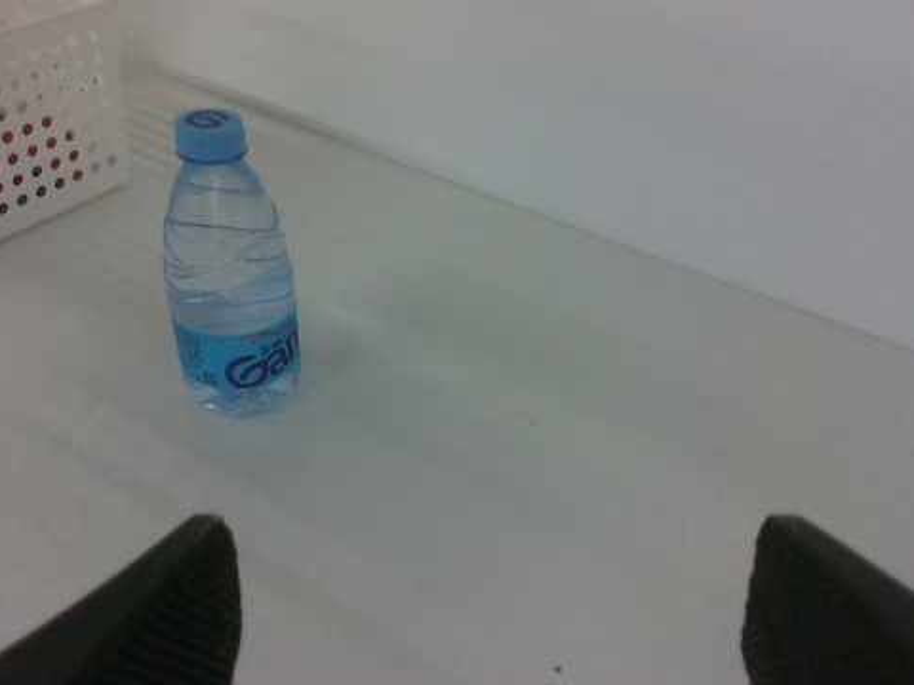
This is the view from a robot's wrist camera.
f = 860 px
The left/right displacement of the blue cap located at (210, 130) relative to the tool tip is 0.118 meters to the left.
The distance separating the bottle located at (231, 286) from the fingertips is 0.333 meters.
In my own camera frame, to point at the blue cap located at (210, 130) I have to go up.
To be level with the blue cap located at (210, 130), the gripper must still advance 0.302 meters.
